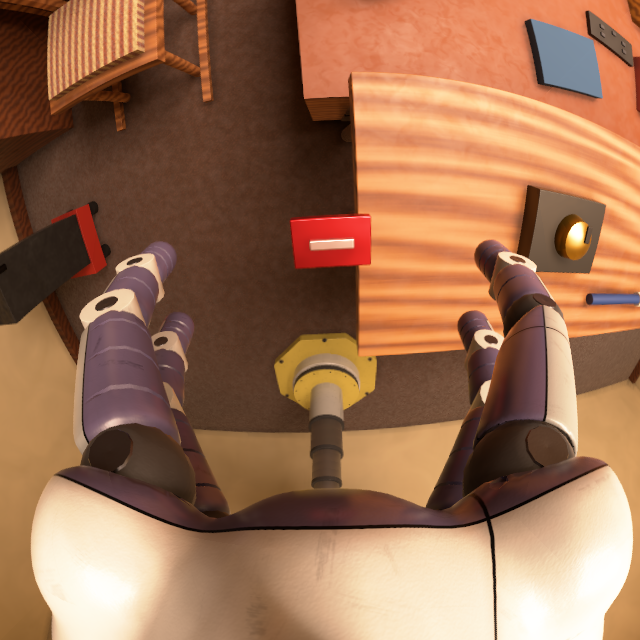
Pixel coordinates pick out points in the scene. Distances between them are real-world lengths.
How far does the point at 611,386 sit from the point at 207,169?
3.730 m

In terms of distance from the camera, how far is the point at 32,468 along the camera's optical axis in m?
1.003

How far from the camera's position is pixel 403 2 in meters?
0.338

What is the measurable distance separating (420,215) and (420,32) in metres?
0.463

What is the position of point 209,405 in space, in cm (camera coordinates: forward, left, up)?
(186.7, 76.3, -59.0)

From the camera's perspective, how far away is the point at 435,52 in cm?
40.5

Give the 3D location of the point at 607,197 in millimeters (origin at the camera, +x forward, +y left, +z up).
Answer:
(331, -552, 235)

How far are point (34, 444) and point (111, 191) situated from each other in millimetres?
1590

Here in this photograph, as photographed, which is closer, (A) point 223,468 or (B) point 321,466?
(B) point 321,466

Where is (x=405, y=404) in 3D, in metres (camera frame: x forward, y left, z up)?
(1.829, -0.566, -0.559)

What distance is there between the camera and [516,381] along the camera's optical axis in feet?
0.221

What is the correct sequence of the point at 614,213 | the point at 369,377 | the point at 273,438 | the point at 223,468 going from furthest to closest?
the point at 273,438, the point at 223,468, the point at 369,377, the point at 614,213

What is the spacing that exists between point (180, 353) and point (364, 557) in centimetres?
18.7

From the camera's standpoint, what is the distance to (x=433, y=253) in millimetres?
425

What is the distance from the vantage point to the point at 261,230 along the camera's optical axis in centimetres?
120.9

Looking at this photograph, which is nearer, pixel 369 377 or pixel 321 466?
pixel 321 466

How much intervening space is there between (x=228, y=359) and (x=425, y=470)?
1.431m

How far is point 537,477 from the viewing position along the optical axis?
0.038 meters

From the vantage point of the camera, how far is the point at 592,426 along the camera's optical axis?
1587mm

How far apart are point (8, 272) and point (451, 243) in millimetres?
1362

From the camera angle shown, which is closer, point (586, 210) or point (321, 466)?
point (586, 210)

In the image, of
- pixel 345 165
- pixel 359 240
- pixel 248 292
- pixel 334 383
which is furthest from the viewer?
pixel 334 383

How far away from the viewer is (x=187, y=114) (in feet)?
2.982
